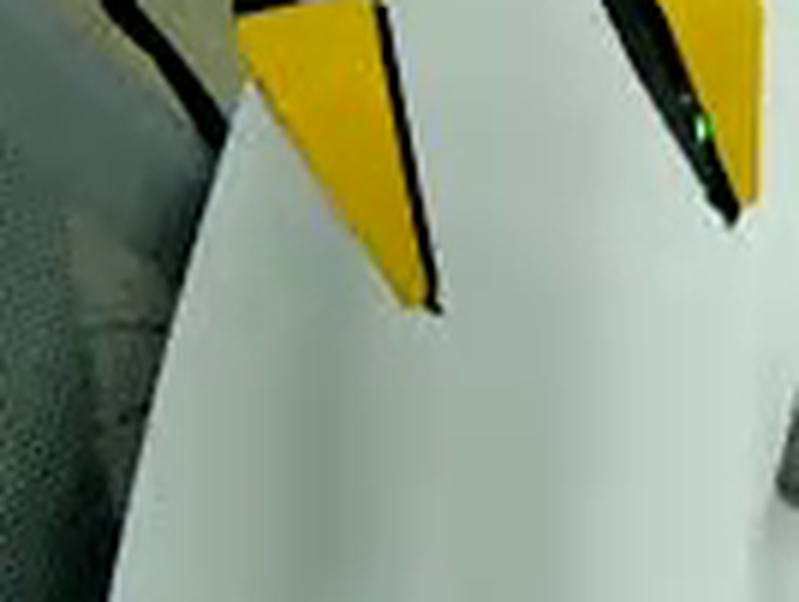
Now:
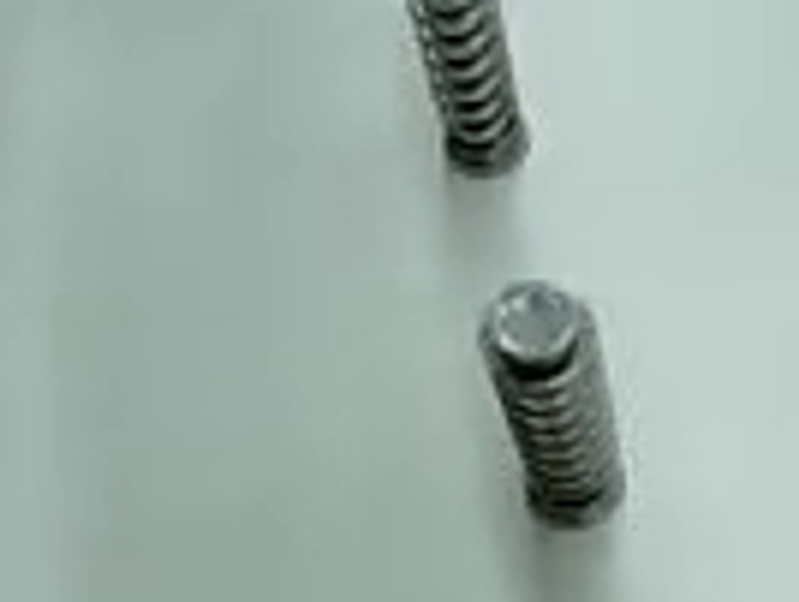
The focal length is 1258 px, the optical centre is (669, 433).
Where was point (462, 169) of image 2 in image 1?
[783, 496]
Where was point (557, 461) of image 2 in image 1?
out of view
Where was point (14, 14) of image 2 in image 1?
[461, 227]
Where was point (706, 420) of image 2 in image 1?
out of view
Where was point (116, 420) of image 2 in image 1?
out of view
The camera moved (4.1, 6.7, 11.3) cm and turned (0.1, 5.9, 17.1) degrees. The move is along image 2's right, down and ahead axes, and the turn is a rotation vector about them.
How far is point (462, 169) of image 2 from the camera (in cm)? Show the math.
Match in image 1: (783, 496)
Lens distortion: small
Corrected for the turn = (783, 496) rotated by (-0.1, -5.9, -17.1) degrees = (669, 481)
Parallax in y = 481 − 169 = 312 px
Pixels from centre = 481 − 433 = 48 px
Depth = (focal length × move down − pixels from centre × move ahead) ÷ parallax = (1258 × 6.7 − 48 × 11.3) ÷ 312 = (8428.6 − 542.4) ÷ 312 = 7886.2 ÷ 312 = 25.3 cm
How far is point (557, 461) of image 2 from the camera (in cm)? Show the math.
Match in image 1: out of view, so can't triangulate
Depth by eye ≈ 19.4 cm
